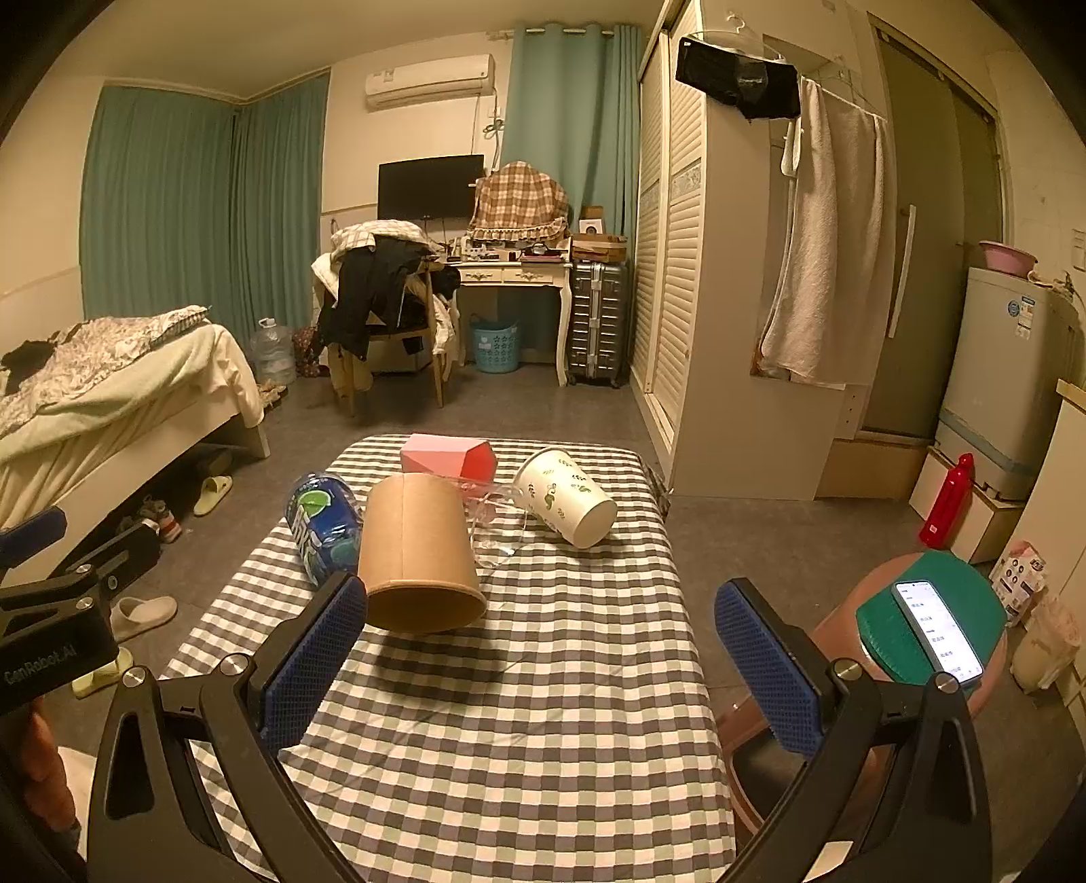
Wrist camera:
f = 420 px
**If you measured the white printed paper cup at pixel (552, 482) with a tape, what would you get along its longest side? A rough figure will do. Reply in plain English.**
close to 0.10 meters

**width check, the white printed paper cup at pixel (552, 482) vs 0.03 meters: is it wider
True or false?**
True

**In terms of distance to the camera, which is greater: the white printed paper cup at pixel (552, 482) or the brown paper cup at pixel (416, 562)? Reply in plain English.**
The more distant is the white printed paper cup.

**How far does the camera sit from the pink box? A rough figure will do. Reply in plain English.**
Estimated at 0.42 meters.

